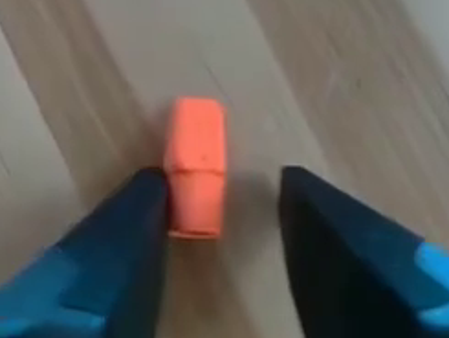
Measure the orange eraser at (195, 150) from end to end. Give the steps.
Physical size ≈ 2.4 cm
Endpoints: (195, 98), (195, 237)
Apparent size = 237 − 98 = 139 px
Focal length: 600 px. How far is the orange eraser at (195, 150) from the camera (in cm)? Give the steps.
Depth = focal length × physical size / apparent size = 600 × 2.4 / 139 = 10.4 cm
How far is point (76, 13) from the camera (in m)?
0.11
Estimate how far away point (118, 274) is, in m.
0.07
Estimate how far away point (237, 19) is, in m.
0.11
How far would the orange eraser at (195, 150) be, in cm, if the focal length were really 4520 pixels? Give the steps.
Depth = focal length × physical size / apparent size = 4520 × 2.4 / 139 = 78.0 cm
